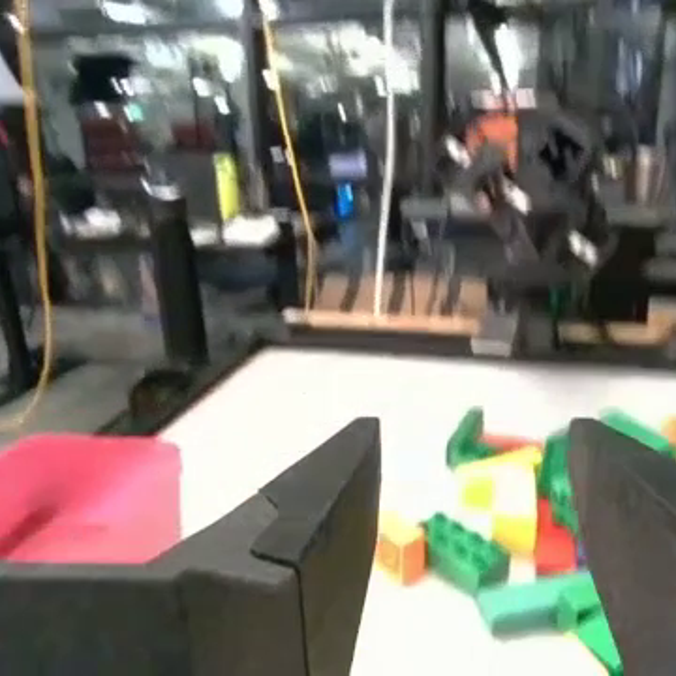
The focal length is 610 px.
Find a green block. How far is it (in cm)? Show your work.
Location: (470, 562)
Endpoints: (427, 537), (503, 580)
Apparent size = sqrt((503 - 427)^2 + (580 - 537)^2) = 87 px
True size: about 5.5 cm
Distance = focal length * true size / apparent size = 610 * 5.5 / 87 = 38.6 cm
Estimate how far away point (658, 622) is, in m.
0.073
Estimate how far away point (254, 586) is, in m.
0.052
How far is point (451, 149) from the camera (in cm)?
55.0
